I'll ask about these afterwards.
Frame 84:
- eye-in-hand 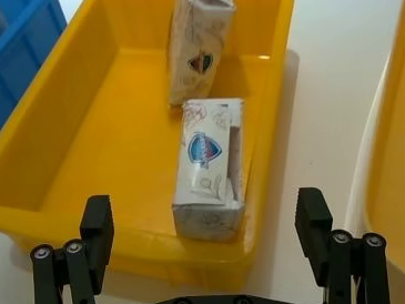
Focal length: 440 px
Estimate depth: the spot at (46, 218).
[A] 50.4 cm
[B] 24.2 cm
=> [B]
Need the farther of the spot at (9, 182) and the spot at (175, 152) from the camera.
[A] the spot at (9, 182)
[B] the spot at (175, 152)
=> [B]
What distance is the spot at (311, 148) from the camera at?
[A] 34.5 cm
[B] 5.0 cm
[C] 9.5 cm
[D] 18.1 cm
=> [A]
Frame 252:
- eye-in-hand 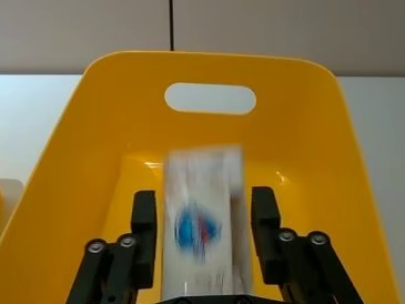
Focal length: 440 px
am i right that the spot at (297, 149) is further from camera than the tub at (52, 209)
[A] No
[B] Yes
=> [B]
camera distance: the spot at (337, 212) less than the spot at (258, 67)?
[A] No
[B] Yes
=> [B]
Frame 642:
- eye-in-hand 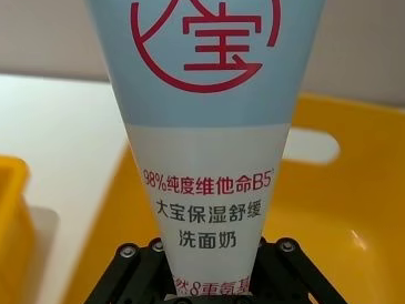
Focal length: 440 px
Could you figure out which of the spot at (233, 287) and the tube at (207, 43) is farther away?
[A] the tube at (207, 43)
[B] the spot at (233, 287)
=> [B]
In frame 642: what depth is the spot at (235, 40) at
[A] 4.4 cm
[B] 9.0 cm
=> [B]
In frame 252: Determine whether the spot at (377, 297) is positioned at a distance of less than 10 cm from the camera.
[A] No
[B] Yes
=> [A]
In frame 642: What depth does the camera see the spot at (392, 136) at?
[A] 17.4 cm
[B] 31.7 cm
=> [B]
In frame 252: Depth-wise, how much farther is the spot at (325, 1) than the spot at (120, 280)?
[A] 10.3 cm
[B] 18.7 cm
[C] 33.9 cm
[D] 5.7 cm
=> [C]
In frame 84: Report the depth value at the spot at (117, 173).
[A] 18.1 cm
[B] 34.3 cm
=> [B]
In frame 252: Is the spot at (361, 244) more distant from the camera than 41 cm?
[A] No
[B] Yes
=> [A]
